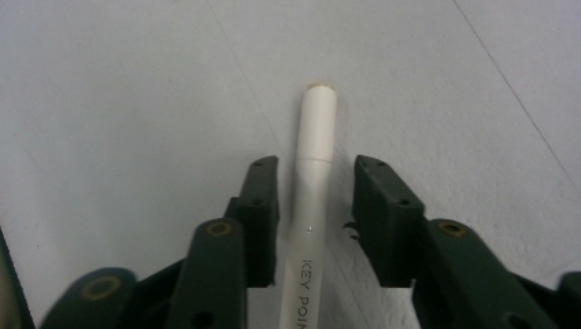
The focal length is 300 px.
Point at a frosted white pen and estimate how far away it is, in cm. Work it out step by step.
Location: (302, 292)
Edge pixels: (293, 206), (326, 209)
Apparent size = √((326 - 293)² + (209 - 206)²) = 33 px
Actual size ≈ 1.1 cm
Distance = focal length × actual size / apparent size = 300 × 1.1 / 33 = 10.0 cm
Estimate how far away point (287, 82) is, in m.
0.12
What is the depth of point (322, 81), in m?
0.12
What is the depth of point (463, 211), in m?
0.11
